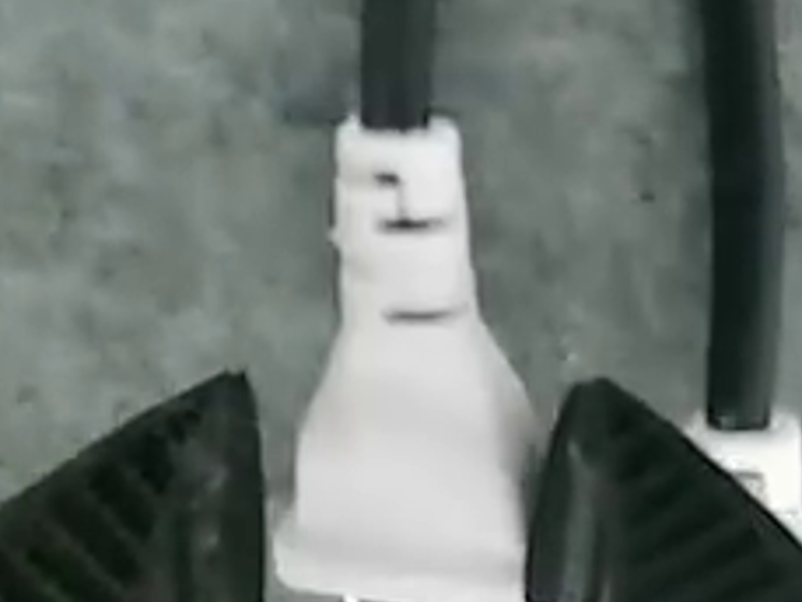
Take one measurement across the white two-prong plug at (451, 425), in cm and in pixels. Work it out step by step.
True size ≈ 1.9 cm
Edge pixels: (303, 420), (538, 429)
Apparent size = √((538 − 303)² + (429 − 420)²) = 235 px
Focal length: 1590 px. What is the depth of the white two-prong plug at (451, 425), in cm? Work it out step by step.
Distance from the camera = focal length × true size / apparent size = 1590 × 1.9 / 235 = 12.9 cm
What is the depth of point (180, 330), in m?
0.14
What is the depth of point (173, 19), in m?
0.12
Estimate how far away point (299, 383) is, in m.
0.14
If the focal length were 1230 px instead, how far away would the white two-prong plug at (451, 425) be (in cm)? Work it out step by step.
Distance from the camera = focal length × true size / apparent size = 1230 × 1.9 / 235 = 9.9 cm
